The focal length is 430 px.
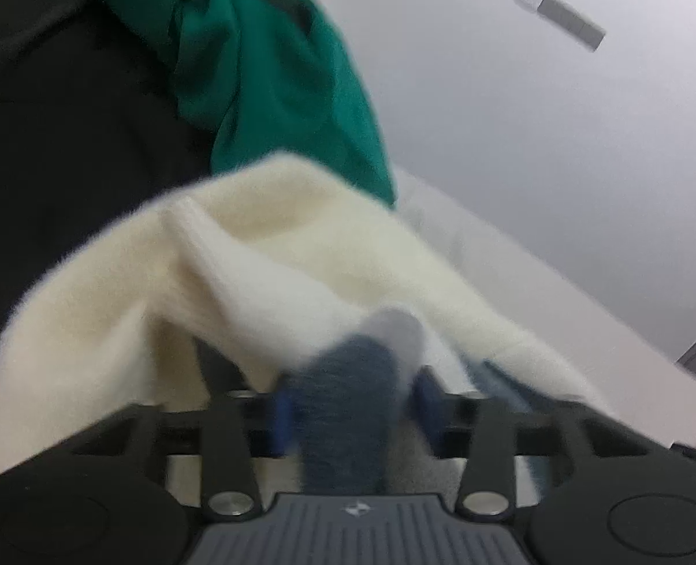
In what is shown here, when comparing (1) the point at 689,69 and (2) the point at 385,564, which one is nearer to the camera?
(2) the point at 385,564

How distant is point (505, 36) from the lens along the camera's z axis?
47.93 inches

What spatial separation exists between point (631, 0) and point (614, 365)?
130.1cm

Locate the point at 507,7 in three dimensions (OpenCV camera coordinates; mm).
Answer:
(523, -929, 1163)

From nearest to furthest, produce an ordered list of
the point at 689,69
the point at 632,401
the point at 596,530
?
the point at 596,530 < the point at 632,401 < the point at 689,69

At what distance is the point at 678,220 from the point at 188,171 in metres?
1.718

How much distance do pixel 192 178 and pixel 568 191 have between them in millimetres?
1479

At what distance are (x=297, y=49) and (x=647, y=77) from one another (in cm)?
149.2

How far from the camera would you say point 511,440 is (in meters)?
0.081

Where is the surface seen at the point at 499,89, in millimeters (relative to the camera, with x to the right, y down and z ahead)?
(514, -667, 1314)

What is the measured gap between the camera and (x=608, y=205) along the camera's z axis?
4.472ft

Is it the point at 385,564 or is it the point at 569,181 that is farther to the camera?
the point at 569,181

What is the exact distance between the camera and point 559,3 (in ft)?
3.587

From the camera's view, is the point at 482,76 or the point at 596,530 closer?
the point at 596,530

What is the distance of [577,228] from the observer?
4.731 ft

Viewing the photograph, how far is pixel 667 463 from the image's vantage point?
0.059 meters

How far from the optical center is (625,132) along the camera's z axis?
1.224 metres

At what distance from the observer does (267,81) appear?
0.224 meters

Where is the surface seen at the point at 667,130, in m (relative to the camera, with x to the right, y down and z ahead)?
(1.129, -0.553, 1.157)

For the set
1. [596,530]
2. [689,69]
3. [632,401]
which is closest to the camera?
[596,530]

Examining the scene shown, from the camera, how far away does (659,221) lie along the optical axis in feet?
4.311

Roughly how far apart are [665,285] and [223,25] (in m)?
1.817

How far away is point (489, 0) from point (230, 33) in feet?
4.528
